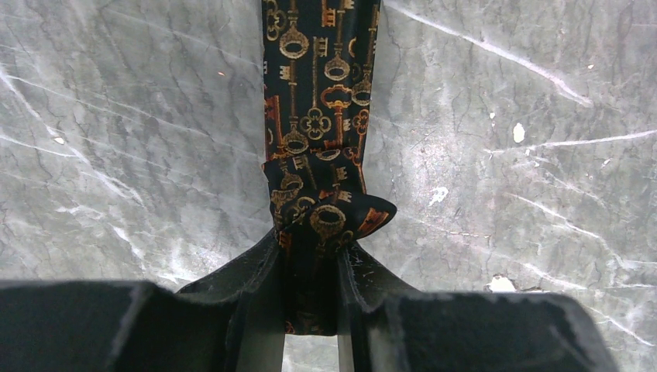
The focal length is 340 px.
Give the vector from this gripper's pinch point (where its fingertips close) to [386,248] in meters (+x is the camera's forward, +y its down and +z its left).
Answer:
(0.012, 0.012, -0.034)

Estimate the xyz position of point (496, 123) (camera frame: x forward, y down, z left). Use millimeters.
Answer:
(144, -28, -73)

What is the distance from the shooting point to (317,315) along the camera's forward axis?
11.7 cm

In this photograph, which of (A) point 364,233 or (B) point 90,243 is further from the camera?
(B) point 90,243

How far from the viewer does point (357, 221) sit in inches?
4.06

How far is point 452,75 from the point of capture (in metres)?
0.137

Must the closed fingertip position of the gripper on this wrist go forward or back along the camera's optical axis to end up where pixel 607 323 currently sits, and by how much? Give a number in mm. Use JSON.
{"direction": "forward", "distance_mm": 35}

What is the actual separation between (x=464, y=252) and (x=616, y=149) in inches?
3.24

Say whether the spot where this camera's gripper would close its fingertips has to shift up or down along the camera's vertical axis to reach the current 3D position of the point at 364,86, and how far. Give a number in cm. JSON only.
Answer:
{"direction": "up", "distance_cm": 5.7}

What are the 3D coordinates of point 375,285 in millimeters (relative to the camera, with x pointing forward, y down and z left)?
(77, 22, -11)

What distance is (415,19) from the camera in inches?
5.10

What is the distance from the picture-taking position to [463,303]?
1.30 inches

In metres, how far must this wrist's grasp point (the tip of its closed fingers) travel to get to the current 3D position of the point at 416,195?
0.049

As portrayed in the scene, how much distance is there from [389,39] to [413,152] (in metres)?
0.047

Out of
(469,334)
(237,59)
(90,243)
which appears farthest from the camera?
(90,243)

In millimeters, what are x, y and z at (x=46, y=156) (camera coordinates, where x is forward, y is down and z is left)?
(138, -13, 118)

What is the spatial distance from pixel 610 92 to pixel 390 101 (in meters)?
0.097

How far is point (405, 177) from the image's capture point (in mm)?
150

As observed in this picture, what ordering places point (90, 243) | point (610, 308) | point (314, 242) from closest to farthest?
point (314, 242)
point (90, 243)
point (610, 308)

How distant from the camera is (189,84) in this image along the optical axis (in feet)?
0.434

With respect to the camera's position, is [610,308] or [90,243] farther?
[610,308]

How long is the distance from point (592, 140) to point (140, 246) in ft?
0.694

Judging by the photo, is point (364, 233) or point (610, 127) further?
point (610, 127)

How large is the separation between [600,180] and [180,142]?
0.628ft

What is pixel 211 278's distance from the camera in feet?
0.267

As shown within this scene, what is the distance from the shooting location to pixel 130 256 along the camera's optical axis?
0.155 metres

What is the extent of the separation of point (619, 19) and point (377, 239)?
0.134 meters
